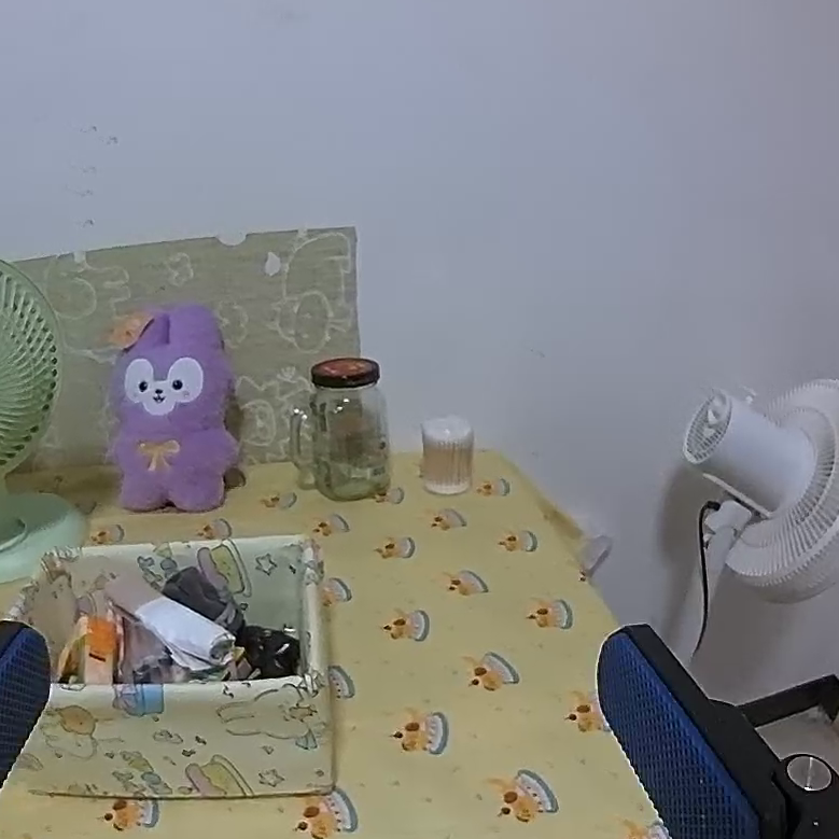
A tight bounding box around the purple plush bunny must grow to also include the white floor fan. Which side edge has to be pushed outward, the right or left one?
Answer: right
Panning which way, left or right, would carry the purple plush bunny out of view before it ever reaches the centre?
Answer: right
